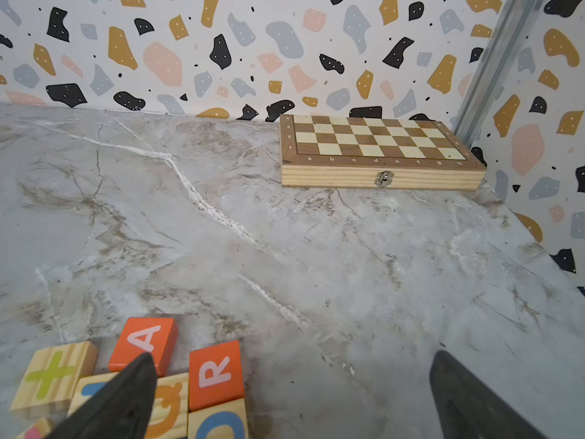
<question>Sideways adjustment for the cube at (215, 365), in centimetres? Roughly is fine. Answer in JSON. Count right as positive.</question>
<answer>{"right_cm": -5}</answer>
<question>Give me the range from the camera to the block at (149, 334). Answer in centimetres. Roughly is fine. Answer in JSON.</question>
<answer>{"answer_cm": 18}</answer>
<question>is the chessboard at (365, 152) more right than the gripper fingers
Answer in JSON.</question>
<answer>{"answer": true}</answer>
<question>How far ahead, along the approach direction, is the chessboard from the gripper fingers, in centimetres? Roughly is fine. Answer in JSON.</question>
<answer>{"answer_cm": 26}</answer>
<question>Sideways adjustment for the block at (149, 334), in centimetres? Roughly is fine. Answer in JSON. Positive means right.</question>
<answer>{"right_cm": -9}</answer>
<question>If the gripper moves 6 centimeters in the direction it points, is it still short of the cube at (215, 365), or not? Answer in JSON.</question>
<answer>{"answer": false}</answer>
